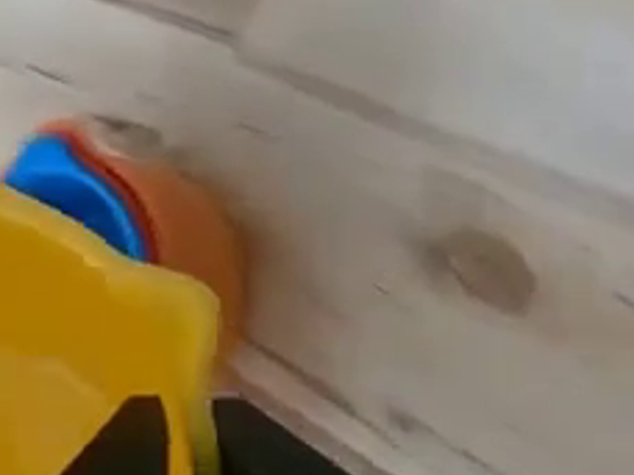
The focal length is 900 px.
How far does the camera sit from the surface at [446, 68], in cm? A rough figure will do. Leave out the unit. 27
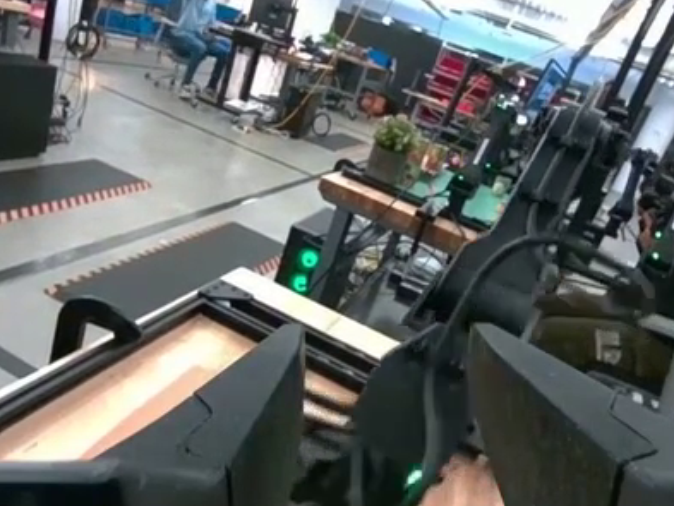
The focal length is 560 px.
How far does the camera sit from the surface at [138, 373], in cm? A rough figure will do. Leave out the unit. 63
